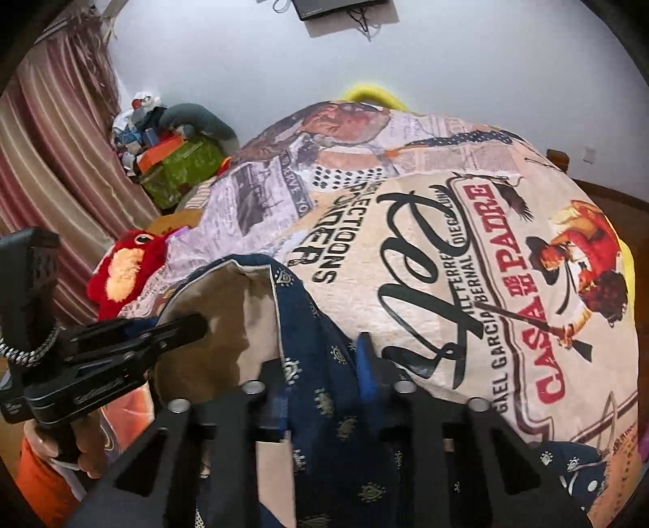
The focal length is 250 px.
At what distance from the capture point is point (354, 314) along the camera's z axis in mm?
195

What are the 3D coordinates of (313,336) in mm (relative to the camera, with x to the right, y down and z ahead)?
(-6, 27, 108)

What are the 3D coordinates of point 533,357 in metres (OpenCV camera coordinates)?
(0.163, 0.065, 0.138)

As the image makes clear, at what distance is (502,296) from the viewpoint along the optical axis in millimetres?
175

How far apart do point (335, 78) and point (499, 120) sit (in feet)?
2.691

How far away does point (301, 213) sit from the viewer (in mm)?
394

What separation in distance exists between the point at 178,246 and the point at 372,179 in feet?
1.266

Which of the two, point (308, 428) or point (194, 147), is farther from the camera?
point (194, 147)

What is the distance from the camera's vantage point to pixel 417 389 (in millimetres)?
77

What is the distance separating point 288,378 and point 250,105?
1.516 m

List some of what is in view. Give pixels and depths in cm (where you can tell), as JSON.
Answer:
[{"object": "green box", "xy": [183, 167], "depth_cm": 117.9}, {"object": "garment", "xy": [313, 310]}, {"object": "bedcover", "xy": [487, 284], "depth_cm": 18.5}, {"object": "red plush toy", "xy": [122, 264], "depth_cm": 45.7}, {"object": "striped curtain", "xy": [61, 142]}]

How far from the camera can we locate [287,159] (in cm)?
44.1

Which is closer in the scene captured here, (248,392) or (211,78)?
(248,392)

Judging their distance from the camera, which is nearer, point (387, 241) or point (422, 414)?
point (422, 414)

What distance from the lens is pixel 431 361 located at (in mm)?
164

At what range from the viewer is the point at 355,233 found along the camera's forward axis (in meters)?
0.257

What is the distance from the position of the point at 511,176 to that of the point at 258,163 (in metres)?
0.460

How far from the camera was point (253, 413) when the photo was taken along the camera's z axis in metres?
0.071
